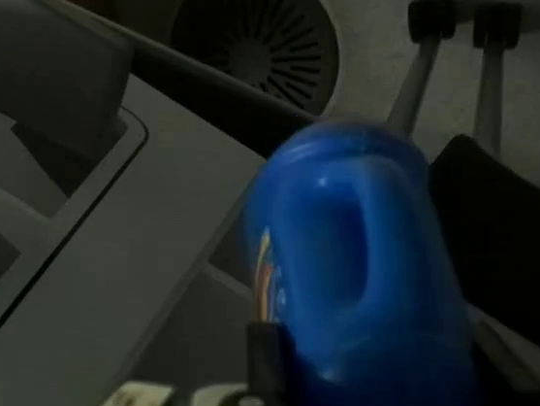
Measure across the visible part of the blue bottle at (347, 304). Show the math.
Real size ≈ 3.9 cm
Edges: (280, 323), (455, 275)
Size in the image = √((455 - 280)² + (323 - 275)²) = 181 px
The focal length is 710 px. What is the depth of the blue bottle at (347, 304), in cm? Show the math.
Depth = focal length · real size / size in the image = 710 · 3.9 / 181 = 15.3 cm
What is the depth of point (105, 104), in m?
0.29
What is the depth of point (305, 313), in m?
0.15
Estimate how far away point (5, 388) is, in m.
0.24
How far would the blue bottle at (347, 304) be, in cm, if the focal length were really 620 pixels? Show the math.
Depth = focal length · real size / size in the image = 620 · 3.9 / 181 = 13.4 cm
